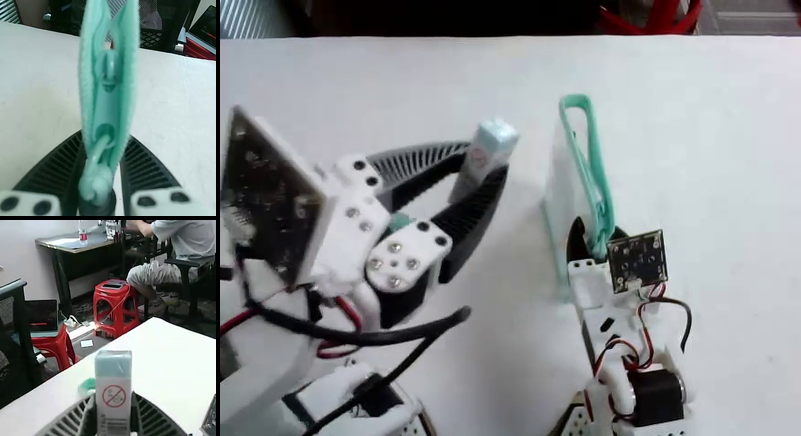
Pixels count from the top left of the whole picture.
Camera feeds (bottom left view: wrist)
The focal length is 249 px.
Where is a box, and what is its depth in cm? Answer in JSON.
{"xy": [113, 386], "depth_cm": 11.1}
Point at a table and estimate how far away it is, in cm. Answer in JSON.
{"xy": [189, 359], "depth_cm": 69.0}
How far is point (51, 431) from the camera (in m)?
0.095
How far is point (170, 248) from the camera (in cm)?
214.9
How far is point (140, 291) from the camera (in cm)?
221.5
